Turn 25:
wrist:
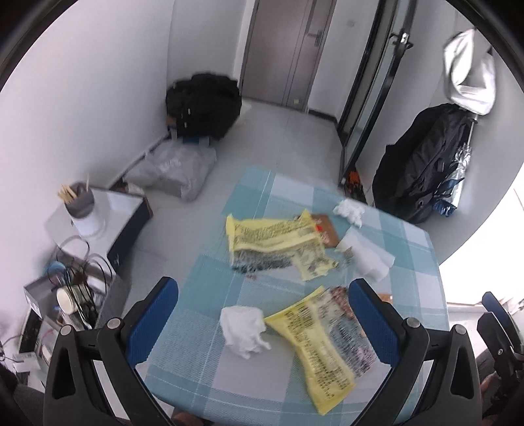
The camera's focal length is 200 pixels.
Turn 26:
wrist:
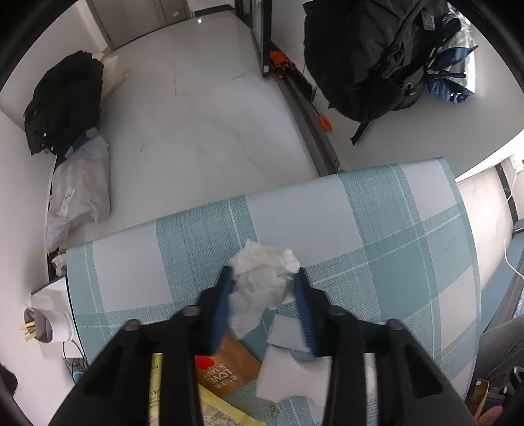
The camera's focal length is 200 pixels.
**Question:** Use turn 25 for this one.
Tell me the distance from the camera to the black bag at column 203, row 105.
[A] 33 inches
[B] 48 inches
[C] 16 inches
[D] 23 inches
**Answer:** A

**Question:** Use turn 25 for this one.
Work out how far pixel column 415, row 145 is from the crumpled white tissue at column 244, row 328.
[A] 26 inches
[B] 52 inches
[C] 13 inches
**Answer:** A

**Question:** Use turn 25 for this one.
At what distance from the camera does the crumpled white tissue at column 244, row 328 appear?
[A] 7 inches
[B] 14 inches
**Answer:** A

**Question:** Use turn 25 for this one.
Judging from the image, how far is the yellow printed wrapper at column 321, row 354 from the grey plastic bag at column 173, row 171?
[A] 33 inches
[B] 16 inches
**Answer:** A

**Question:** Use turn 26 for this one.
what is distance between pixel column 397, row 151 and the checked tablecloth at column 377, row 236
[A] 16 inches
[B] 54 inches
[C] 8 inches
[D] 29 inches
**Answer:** A

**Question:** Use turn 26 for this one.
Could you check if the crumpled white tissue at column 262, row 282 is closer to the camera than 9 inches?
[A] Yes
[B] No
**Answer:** A

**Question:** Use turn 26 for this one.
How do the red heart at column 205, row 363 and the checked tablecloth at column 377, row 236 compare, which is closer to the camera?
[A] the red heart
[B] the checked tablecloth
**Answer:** A

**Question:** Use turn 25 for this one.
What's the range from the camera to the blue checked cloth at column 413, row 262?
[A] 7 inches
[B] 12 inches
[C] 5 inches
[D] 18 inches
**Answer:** B

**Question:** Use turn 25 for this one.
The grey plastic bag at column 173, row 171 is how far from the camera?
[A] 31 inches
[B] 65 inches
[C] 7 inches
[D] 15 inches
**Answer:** A

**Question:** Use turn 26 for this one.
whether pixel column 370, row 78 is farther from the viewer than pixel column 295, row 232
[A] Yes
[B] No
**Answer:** A

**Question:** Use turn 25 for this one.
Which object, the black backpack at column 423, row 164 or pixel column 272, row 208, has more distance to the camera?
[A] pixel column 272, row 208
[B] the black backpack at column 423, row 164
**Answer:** B

